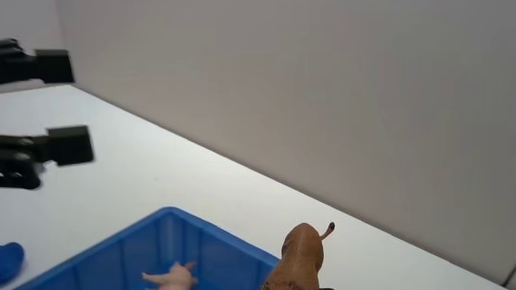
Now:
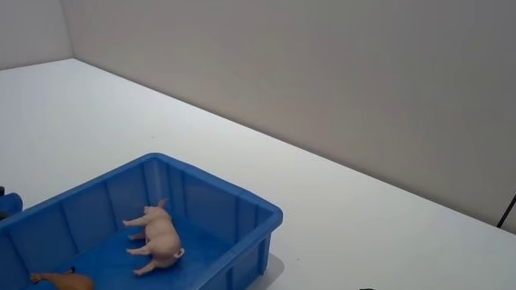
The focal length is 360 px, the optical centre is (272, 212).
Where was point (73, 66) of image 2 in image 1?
[71, 95]
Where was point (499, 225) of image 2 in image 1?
[504, 284]
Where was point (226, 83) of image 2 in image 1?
[232, 125]
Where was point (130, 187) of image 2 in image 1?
[144, 243]
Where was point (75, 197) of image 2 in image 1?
[90, 259]
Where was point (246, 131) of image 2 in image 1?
[251, 174]
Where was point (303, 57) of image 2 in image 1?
[315, 109]
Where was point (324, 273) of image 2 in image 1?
out of view
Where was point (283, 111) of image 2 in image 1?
[290, 157]
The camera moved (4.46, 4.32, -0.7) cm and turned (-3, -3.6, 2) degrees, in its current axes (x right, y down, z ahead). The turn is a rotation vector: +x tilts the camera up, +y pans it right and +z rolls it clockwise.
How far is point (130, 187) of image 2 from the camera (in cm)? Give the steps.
Match in image 1: (144, 243)
Lens distortion: small
Without the rotation = (144, 243) rotated by (3, 3.6, -2) degrees = (170, 228)
Parallax in y = 228 − 187 = 41 px
Pixels from centre = 228 − 212 = 16 px
Depth = (focal length × move down − pixels from centre × move ahead) / parallax = (360 × 4.32 − 16 × (-0.7)) / 41 = (1555.2 − (-11.2)) / 41 = 1566.4 / 41 = 38.2 cm
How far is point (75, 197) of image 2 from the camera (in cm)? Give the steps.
Match in image 1: (90, 259)
Lens distortion: small
Without the rotation = (90, 259) rotated by (3, 3.6, -2) degrees = (120, 245)
Parallax in y = 245 − 197 = 48 px
Pixels from centre = 245 − 212 = 33 px
Depth = (focal length × move down − pixels from centre × move ahead) / parallax = (360 × 4.32 − 33 × (-0.7)) / 48 = (1555.2 − (-23.1)) / 48 = 1578.3 / 48 = 32.9 cm
